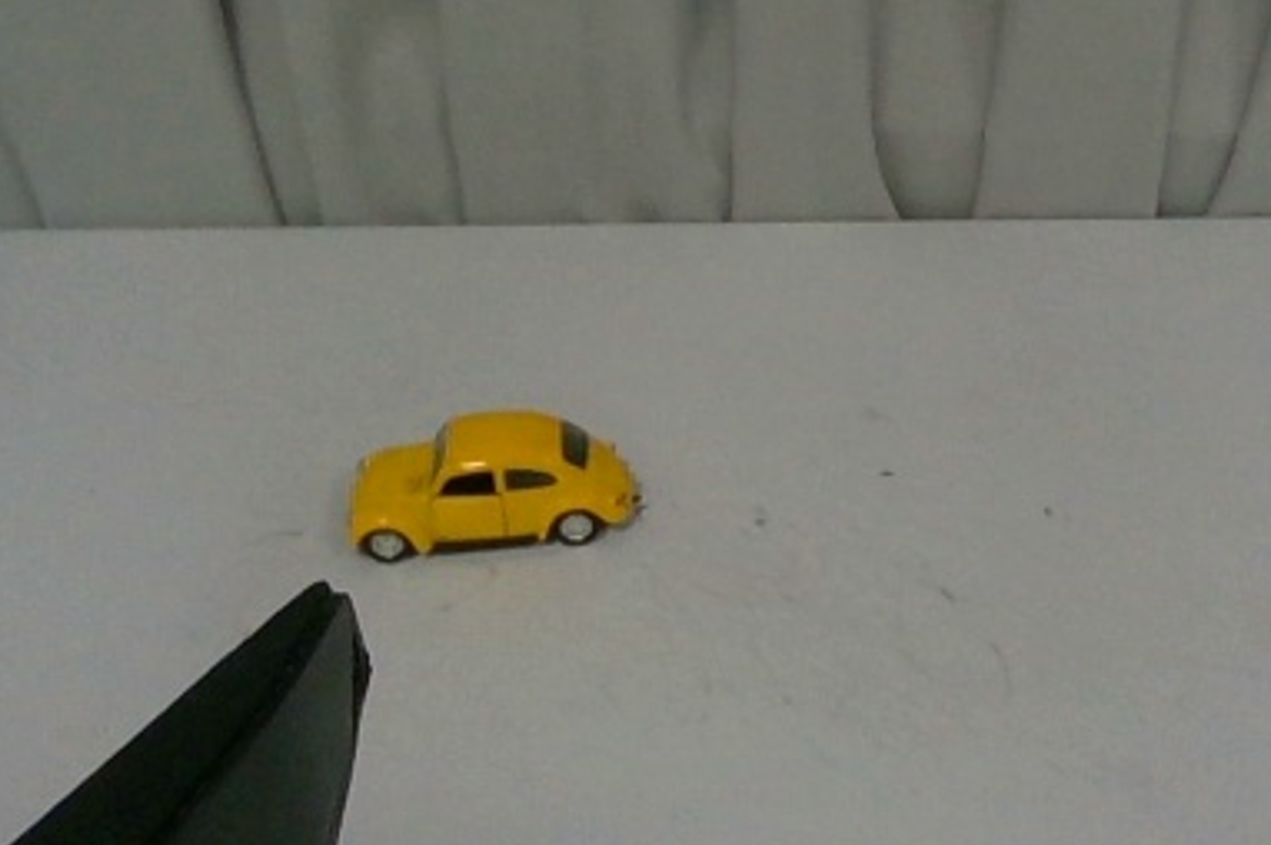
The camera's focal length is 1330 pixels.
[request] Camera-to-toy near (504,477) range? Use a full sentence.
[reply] The z-distance from the camera to the toy near (504,477) is 0.444 m.
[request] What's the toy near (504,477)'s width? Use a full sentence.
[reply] The toy near (504,477) has a width of 0.044 m.
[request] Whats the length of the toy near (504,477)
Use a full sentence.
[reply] The real-world length of the toy near (504,477) comes to approximately 0.095 m.
